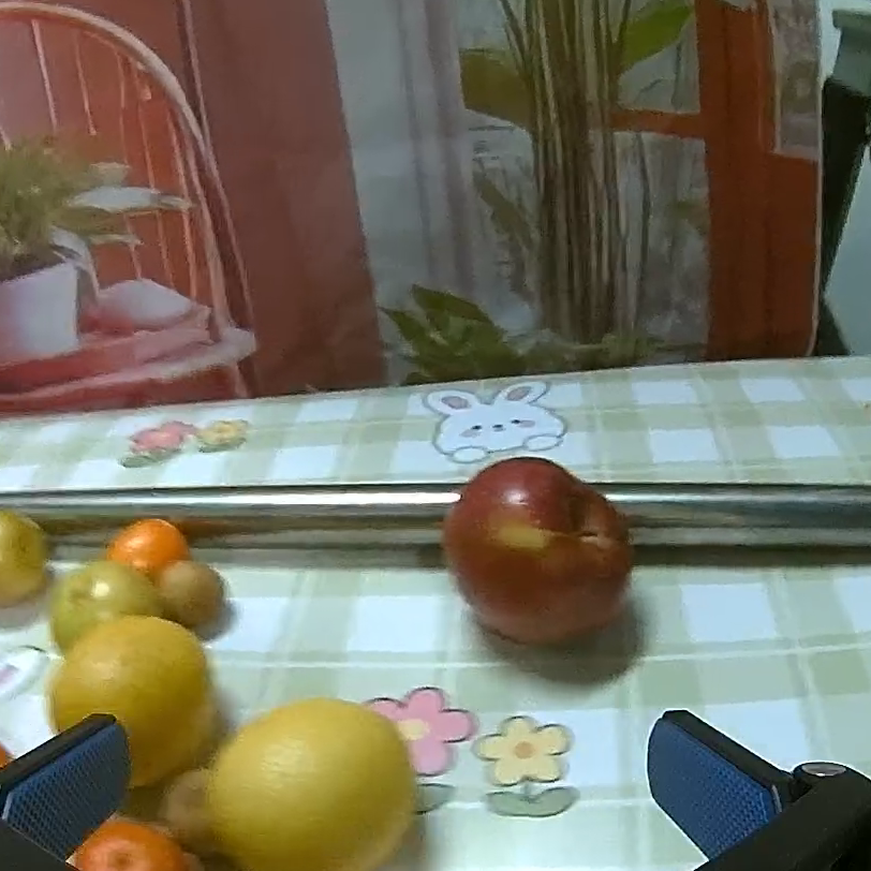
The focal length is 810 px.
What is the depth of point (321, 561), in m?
0.354
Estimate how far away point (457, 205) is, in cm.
59.9
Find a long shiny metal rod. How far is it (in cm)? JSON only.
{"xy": [315, 514], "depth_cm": 34.5}
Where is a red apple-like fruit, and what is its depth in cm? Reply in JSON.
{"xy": [535, 548], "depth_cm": 25.8}
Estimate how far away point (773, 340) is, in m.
0.629
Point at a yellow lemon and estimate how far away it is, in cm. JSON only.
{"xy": [309, 791], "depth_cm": 20.1}
